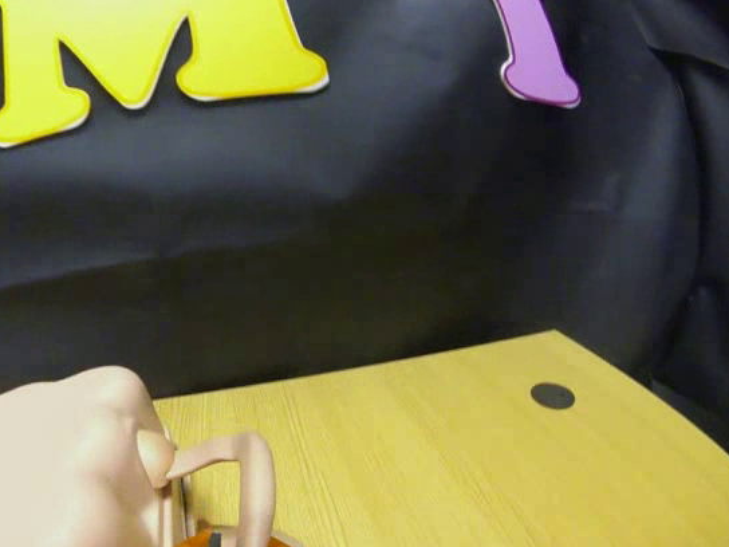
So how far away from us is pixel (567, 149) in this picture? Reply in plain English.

Estimated at 51.0 centimetres.

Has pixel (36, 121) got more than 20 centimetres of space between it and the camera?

Yep

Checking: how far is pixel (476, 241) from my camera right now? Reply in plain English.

I'd say 49.9 centimetres.

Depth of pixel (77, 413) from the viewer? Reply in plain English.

The depth is 12.9 centimetres.

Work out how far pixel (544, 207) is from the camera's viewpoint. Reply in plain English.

I'd say 52.3 centimetres.

